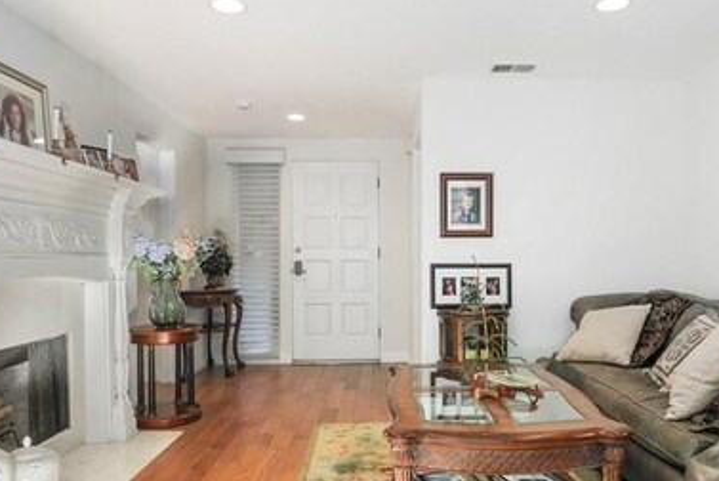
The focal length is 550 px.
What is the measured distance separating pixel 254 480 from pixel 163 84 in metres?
2.71

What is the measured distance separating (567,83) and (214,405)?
3474mm

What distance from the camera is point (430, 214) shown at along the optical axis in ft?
12.6

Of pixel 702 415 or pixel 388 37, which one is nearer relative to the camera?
pixel 702 415

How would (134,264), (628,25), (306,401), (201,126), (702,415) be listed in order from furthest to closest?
(201,126), (306,401), (134,264), (628,25), (702,415)

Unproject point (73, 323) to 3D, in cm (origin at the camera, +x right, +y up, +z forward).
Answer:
(-163, -48, 331)

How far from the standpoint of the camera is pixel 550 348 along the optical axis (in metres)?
3.79

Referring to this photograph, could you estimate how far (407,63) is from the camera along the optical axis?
3497 millimetres

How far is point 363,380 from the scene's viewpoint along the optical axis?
493 centimetres

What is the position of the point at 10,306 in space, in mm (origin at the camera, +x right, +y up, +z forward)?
(-1672, -319, 2803)

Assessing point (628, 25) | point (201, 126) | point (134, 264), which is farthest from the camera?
point (201, 126)

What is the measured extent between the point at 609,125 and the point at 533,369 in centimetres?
203

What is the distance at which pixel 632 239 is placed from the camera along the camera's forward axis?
378 cm

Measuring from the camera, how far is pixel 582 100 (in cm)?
381

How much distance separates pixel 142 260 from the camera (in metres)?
3.59

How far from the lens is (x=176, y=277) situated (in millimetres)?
3688

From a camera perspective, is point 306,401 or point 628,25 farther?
point 306,401

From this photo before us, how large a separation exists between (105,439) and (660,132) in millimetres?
4135

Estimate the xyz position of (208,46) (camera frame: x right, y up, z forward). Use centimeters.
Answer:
(-84, 110, 323)

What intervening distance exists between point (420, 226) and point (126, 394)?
215 centimetres

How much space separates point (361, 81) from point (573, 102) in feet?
4.91

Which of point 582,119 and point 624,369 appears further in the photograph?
point 582,119

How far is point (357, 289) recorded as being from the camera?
19.0ft
